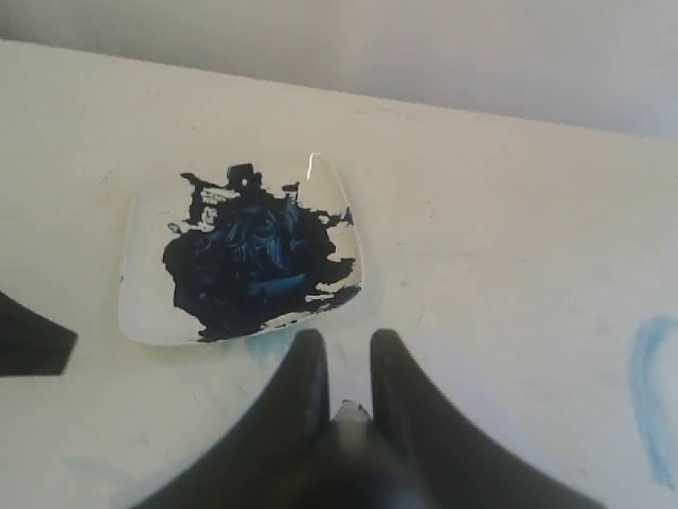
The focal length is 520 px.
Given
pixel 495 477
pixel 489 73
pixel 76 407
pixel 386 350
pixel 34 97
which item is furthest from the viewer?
pixel 34 97

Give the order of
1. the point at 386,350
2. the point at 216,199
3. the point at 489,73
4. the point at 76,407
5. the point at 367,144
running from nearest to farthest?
1. the point at 386,350
2. the point at 76,407
3. the point at 216,199
4. the point at 367,144
5. the point at 489,73

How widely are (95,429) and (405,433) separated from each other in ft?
1.42

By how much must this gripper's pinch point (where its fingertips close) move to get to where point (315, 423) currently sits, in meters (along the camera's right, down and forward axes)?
(-0.006, 0.000, -0.029)

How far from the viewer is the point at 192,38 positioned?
2.844ft

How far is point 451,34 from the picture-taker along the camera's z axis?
2.346 ft

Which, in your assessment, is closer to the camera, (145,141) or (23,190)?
(23,190)

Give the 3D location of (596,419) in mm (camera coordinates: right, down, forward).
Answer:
(200, 145, 409)

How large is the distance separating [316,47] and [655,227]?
521 mm

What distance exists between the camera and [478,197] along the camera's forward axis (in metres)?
0.59

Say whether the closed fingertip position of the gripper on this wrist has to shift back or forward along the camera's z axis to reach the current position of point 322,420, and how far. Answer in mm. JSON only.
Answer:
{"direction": "back", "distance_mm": 19}

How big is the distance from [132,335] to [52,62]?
2.063 feet

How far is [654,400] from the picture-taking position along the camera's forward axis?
41.6 cm

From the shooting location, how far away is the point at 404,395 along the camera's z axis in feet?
0.29

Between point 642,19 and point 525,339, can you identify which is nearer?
point 525,339

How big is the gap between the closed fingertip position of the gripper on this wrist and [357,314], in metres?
0.38

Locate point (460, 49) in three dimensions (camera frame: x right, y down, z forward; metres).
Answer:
(0.168, -0.252, 0.726)

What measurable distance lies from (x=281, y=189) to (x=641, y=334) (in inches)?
15.45

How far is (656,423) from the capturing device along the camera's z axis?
403 millimetres

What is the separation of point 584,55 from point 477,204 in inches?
10.61

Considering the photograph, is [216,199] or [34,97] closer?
[216,199]

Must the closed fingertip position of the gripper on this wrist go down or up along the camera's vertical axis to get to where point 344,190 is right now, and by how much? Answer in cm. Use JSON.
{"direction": "up", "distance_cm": 8.2}

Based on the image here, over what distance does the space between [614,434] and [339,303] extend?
0.787 feet

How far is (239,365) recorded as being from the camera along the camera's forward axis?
465mm

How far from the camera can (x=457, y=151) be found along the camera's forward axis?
64.9 cm

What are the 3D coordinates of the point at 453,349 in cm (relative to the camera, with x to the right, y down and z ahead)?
(10.2, 10.3, 46.0)

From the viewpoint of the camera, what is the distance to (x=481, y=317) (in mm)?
480
